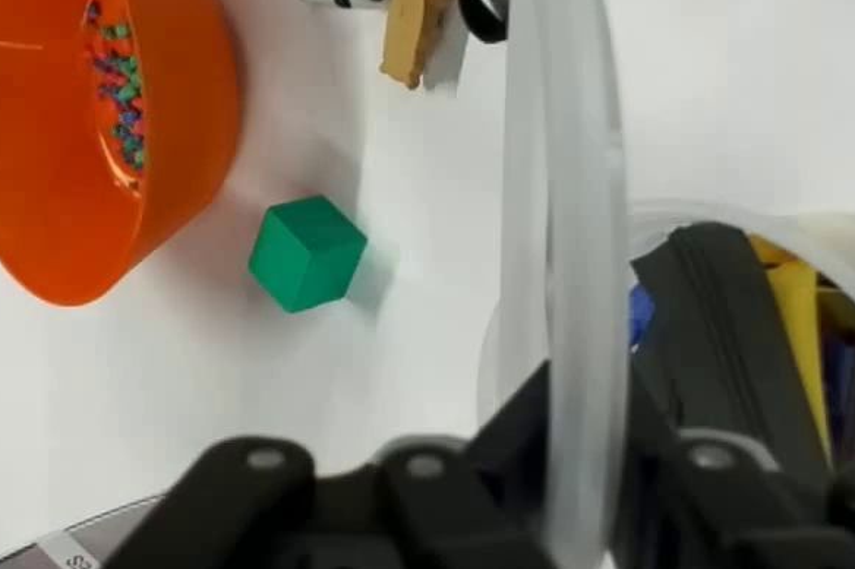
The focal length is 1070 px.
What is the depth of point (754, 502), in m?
0.118
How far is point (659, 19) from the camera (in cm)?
30.3
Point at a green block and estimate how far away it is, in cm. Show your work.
Location: (308, 249)
Edge pixels: (266, 214), (345, 292)
Size in the image = sqrt((345 - 266)**2 + (292 - 214)**2) = 111 px
Physical size ~ 4.4 cm
Depth = focal length * physical size / size in the image = 1070 * 4.4 / 111 = 42.4 cm
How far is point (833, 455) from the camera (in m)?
0.228
